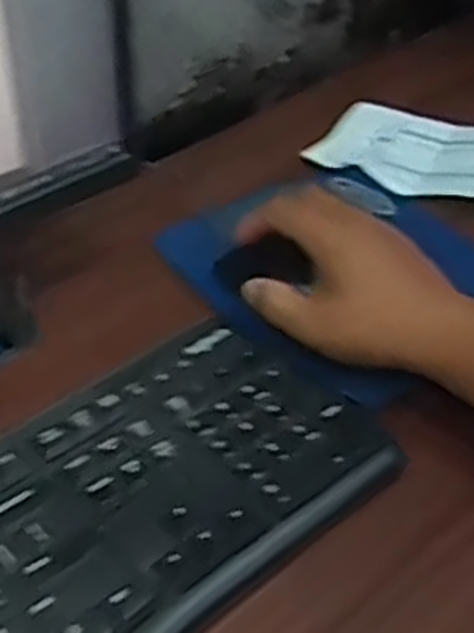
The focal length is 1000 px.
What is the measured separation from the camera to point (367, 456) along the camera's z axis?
510mm

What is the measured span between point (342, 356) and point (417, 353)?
0.151 feet

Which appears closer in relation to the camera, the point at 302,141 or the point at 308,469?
the point at 308,469

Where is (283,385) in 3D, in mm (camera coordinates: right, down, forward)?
(25, 37, 544)

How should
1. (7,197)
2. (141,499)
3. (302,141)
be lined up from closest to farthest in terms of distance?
(141,499), (7,197), (302,141)

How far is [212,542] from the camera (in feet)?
1.53

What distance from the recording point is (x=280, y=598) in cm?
45.3

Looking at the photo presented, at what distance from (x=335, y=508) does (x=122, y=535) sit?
10.4 centimetres

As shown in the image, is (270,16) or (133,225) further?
(270,16)

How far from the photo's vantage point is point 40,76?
534 millimetres

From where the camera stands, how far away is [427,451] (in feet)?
1.74

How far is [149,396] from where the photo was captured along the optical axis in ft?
1.74

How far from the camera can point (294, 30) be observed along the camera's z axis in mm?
861

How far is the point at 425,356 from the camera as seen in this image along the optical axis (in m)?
0.53

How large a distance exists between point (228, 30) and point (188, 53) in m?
0.04

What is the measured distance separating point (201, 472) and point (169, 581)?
64 mm

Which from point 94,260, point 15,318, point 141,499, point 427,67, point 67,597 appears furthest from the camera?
point 427,67

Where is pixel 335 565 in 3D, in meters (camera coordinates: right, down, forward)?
(0.046, 0.116, 0.473)

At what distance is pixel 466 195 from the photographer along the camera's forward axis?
2.317 ft

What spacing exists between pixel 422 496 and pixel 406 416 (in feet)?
0.16

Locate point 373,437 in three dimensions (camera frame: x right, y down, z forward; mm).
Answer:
(70, 62, 520)

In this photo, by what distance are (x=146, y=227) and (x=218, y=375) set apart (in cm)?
16.2

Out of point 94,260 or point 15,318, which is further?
point 94,260
